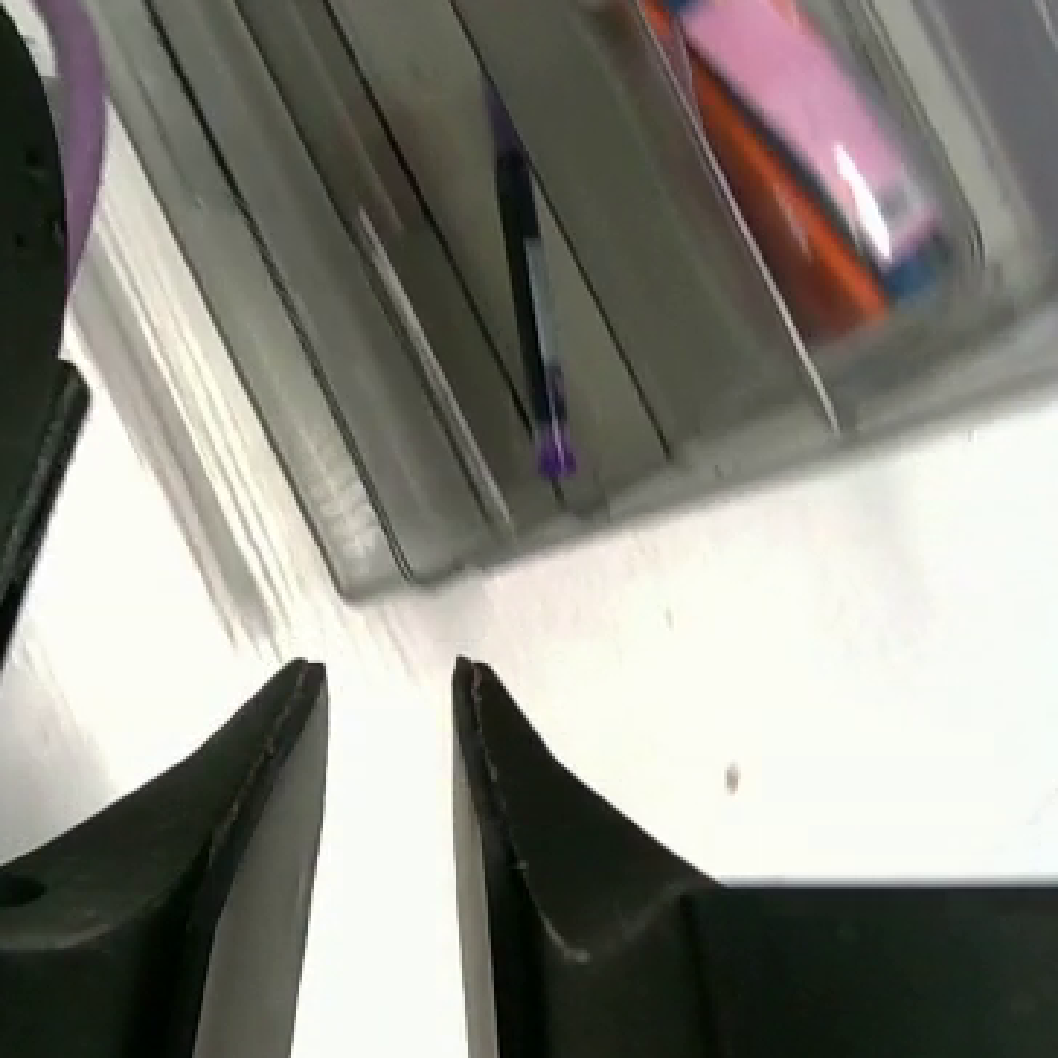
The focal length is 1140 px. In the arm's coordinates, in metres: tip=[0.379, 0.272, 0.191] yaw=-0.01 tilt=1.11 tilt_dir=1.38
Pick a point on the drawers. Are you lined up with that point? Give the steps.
Drawers: at (466, 257)
Going straight down, the gripper lands at: (194, 737)
Offset right in the image ≈ 0.049 m
Offset up in the image ≈ 0.114 m
Image right, in the arm's axes = (cos(yaw), sin(yaw)) = (cos(-0.01), sin(-0.01)) = (1.000, -0.010)
Image up, in the arm's axes = (-sin(yaw), cos(yaw)) = (0.010, 1.000)
Move = offset right * image right + offset up * image up = 0.049 * (1.000, -0.010) + 0.114 * (0.010, 1.000) = (0.050, 0.114) m
Target = tip + move = (0.379, 0.272) + (0.050, 0.114) = (0.429, 0.386) m
Distance to move = sqrt(0.050^2 + 0.114^2) = 0.124 m
Lined up (within 0.02 m)? 0.124 >= 0.02, so no
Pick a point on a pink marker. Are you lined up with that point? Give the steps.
Pink marker: at (800, 111)
Going straight down, the gripper lands at: (194, 737)
Offset right in the image ≈ 0.080 m
Offset up in the image ≈ 0.108 m
Image right, in the arm's axes = (cos(yaw), sin(yaw)) = (cos(-0.01), sin(-0.01)) = (1.000, -0.010)
Image up, in the arm's axes = (-sin(yaw), cos(yaw)) = (0.010, 1.000)
Move = offset right * image right + offset up * image up = 0.080 * (1.000, -0.010) + 0.108 * (0.010, 1.000) = (0.081, 0.107) m
Target = tip + move = (0.379, 0.272) + (0.081, 0.107) = (0.460, 0.379) m
Distance to move = sqrt(0.081^2 + 0.107^2) = 0.134 m
Lined up (within 0.02 m)? 0.134 >= 0.02, so no
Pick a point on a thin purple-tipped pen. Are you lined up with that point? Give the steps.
Thin purple-tipped pen: at (524, 286)
Going straight down, the gripper lands at: (194, 737)
Offset right in the image ≈ 0.056 m
Offset up in the image ≈ 0.100 m
Image right, in the arm's axes = (cos(yaw), sin(yaw)) = (cos(-0.01), sin(-0.01)) = (1.000, -0.010)
Image up, in the arm's axes = (-sin(yaw), cos(yaw)) = (0.010, 1.000)
Move = offset right * image right + offset up * image up = 0.056 * (1.000, -0.010) + 0.100 * (0.010, 1.000) = (0.057, 0.099) m
Target = tip + move = (0.379, 0.272) + (0.057, 0.099) = (0.436, 0.371) m
Distance to move = sqrt(0.057^2 + 0.099^2) = 0.114 m
Lined up (within 0.02 m)? 0.114 >= 0.02, so no
